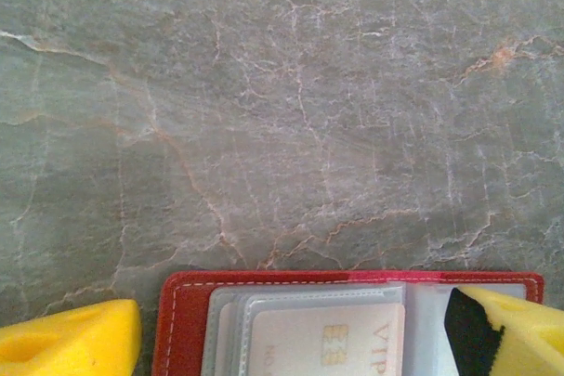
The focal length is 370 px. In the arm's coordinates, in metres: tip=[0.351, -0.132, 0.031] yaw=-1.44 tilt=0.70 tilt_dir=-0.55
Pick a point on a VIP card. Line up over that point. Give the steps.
VIP card: at (321, 346)
Where the gripper would land: (275, 296)
Gap right in the image ≈ 0.013 m
Gap up in the image ≈ -0.015 m
Image right, in the arm's axes = (cos(yaw), sin(yaw)) = (cos(-1.44), sin(-1.44)) = (0.130, -0.991)
Image up, in the arm's axes = (-sin(yaw), cos(yaw)) = (0.991, 0.130)
Move = gap right × image right + gap up × image up = 0.013 × (0.130, -0.991) + (-0.015) × (0.991, 0.130) = (-0.013, -0.015) m
Goal = tip + move = (0.351, -0.132) + (-0.013, -0.015) = (0.338, -0.147) m
Distance to move = √((-0.013)² + (-0.015)²) = 0.01985 m
Lined up before moving (within 0.02 m)? 0.01985 < 0.02, so yes
